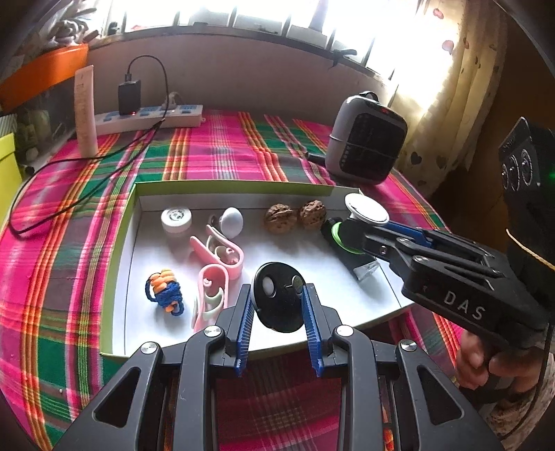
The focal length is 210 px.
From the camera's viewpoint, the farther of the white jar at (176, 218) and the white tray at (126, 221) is the white jar.
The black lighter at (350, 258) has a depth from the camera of 7.5 inches.
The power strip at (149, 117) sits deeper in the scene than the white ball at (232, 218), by 4.6 inches.
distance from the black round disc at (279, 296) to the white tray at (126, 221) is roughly 5.1 inches
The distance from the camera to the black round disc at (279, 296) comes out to 4.3 inches.
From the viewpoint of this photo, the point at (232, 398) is 4.1 inches away.
